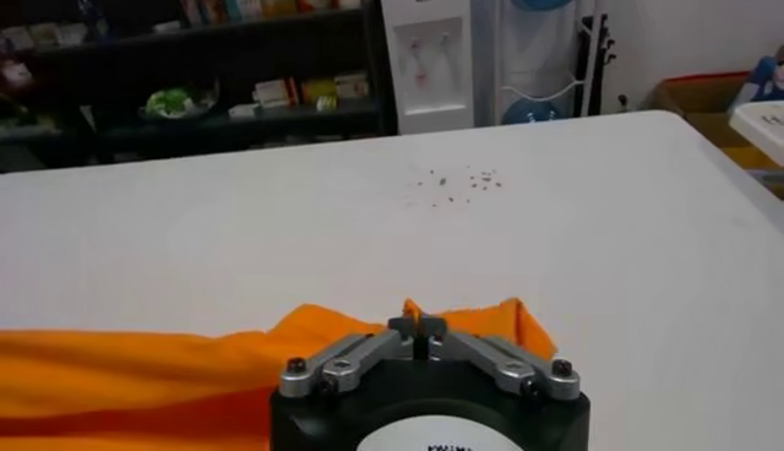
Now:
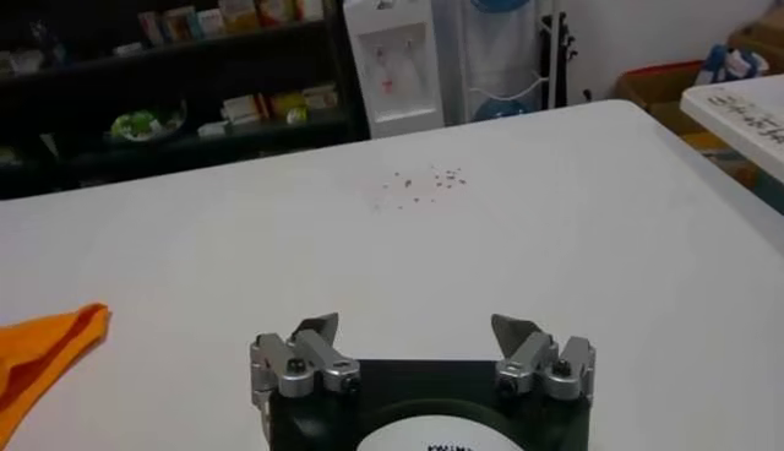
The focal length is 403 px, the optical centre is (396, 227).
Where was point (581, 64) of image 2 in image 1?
[618, 68]
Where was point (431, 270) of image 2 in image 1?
[463, 271]
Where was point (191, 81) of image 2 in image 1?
[225, 62]
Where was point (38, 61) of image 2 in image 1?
[82, 35]
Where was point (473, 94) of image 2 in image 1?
[505, 93]
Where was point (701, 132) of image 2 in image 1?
[744, 147]
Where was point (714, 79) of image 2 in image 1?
[760, 91]
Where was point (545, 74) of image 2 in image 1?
[581, 76]
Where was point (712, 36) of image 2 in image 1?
[762, 46]
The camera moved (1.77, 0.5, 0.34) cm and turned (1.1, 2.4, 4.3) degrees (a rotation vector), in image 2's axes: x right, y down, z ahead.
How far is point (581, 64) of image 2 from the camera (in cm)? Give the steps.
In image 1: (618, 68)
Lens distortion: small
Without the rotation = (618, 68) rotated by (-1.1, -2.4, -4.3) degrees = (583, 65)
Disparity in x = 583 - 581 = 2 px, too small to triangulate
Depth: about 181.3 cm
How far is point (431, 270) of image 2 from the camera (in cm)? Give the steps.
In image 1: (463, 271)
Lens distortion: small
Without the rotation = (463, 271) rotated by (-1.1, -2.4, -4.3) degrees = (449, 274)
Disparity in x = 449 - 431 = 18 px
Pixels from centre = 449 - 396 = 53 px
Depth = (focal length * move right - pixels from centre * move ahead) / disparity = (403 * 1.77 - 53 * 0.34) / 18 = (713.31 - 18.02) / 18 = 695.29 / 18 = 38.6 cm
